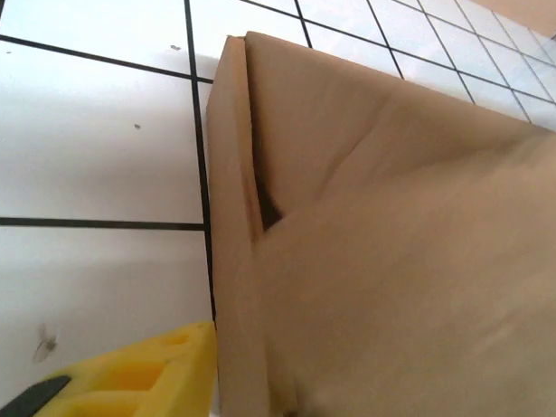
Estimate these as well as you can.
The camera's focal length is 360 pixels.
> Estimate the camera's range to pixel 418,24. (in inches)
16.2
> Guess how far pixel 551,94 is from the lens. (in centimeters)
49.6
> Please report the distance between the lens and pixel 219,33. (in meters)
0.247
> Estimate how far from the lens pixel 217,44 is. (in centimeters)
24.0
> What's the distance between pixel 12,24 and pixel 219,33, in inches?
4.7
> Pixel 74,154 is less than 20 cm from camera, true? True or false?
True
